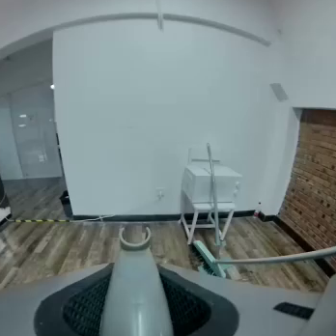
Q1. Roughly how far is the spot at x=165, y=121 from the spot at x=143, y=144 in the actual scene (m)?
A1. In the real scene, the spot at x=165, y=121 and the spot at x=143, y=144 are separated by 0.30 m, point to point.

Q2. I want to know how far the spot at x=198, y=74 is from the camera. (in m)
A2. The spot at x=198, y=74 sits 1.34 m from the camera.

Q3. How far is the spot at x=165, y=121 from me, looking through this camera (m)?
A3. The camera sees the spot at x=165, y=121 at a depth of 1.39 m.

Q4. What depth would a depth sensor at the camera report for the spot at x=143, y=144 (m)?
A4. From where the picture was taken, the spot at x=143, y=144 is about 1.40 m away.

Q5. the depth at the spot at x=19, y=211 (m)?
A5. In this image, the depth of the spot at x=19, y=211 is roughly 1.39 m.

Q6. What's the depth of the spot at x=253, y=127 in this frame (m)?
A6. In camera coordinates, the spot at x=253, y=127 has a depth of 1.59 m.

